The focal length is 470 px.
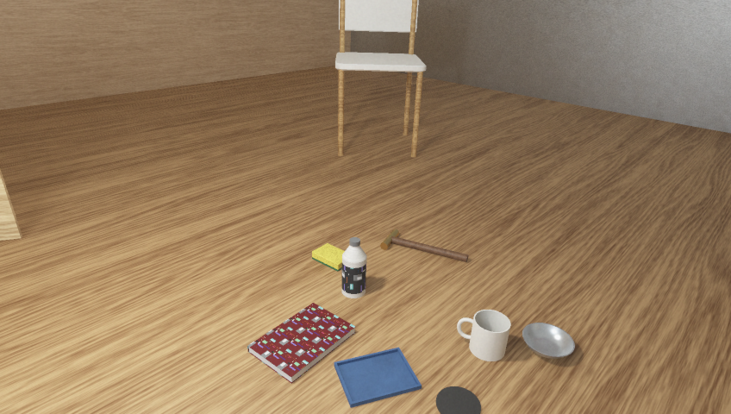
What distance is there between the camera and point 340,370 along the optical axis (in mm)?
1072

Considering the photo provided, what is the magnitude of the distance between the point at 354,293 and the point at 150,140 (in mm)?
1778

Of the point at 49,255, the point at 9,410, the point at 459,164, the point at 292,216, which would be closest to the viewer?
the point at 9,410

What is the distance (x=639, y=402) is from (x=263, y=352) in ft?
2.773

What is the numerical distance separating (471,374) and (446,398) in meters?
0.103

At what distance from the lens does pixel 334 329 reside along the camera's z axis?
1172mm

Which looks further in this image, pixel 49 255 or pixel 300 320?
pixel 49 255

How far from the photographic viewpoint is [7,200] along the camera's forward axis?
4.909 ft

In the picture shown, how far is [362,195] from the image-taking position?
6.451 feet

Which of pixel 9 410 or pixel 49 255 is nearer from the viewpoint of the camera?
pixel 9 410

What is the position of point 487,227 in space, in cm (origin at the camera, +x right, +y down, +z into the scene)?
(45.5, 7.6, 174.0)

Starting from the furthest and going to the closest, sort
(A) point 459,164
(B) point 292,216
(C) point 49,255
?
(A) point 459,164 > (B) point 292,216 > (C) point 49,255

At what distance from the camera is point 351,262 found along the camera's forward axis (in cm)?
127.2

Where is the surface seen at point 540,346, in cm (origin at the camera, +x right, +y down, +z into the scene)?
(43.8, 34.7, 116.4)

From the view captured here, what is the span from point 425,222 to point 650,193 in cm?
110.1

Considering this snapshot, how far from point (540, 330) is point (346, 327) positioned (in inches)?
19.61

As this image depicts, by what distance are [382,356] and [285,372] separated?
0.758 feet

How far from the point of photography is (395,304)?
1.302 m

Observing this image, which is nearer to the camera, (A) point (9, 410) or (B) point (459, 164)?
(A) point (9, 410)

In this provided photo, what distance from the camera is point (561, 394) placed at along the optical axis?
1.032m

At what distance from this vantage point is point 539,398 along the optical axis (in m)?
1.019

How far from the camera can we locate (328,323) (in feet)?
3.920

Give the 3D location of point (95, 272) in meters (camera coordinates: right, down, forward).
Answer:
(-0.808, 0.197, 1.396)
